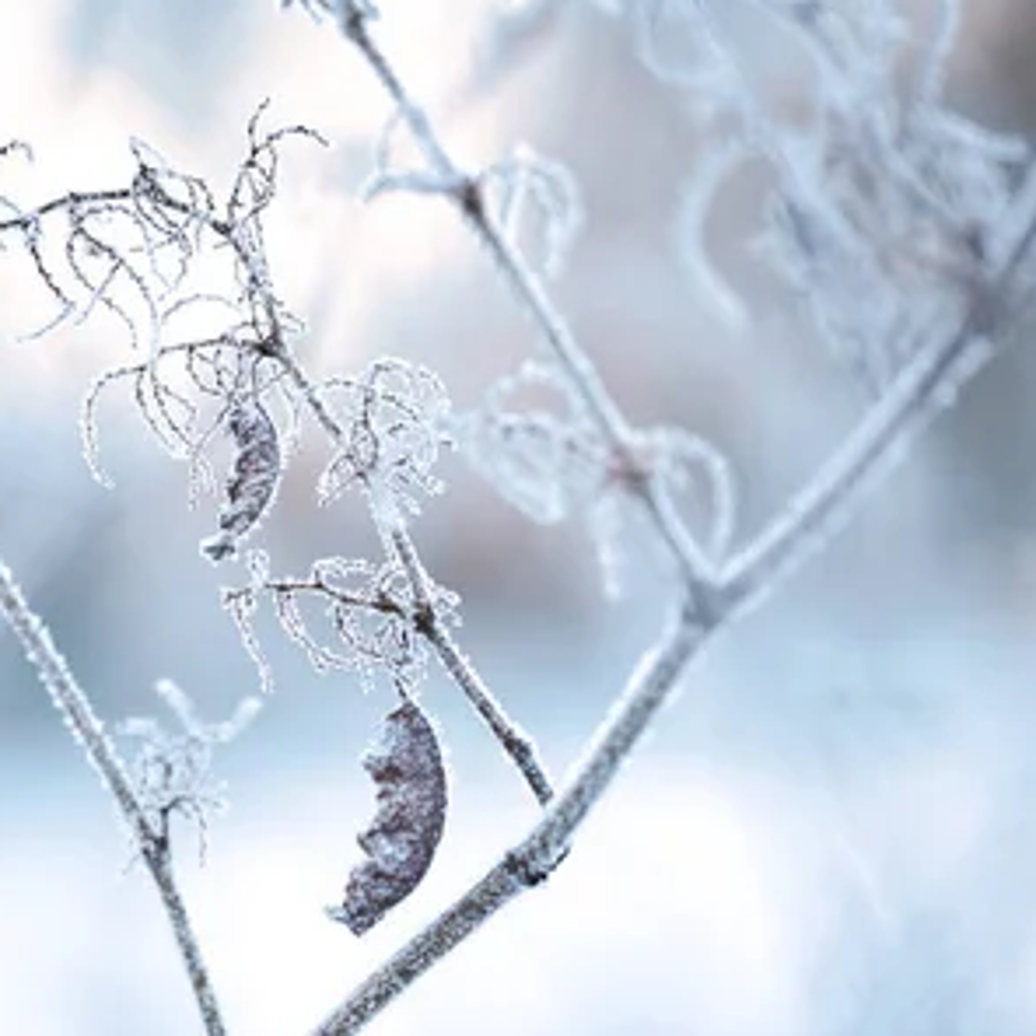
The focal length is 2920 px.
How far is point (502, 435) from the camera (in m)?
0.239
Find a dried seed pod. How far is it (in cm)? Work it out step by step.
Location: (397, 817)
Edges: (362, 932), (421, 712)
Apparent span = sqrt((421 - 362)^2 + (932 - 712)^2) = 228 px
Physical span: about 1.8 cm
Distance = focal length * physical span / apparent span = 2920 * 1.8 / 228 = 23.1 cm
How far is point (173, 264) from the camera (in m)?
0.235
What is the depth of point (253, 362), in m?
0.231
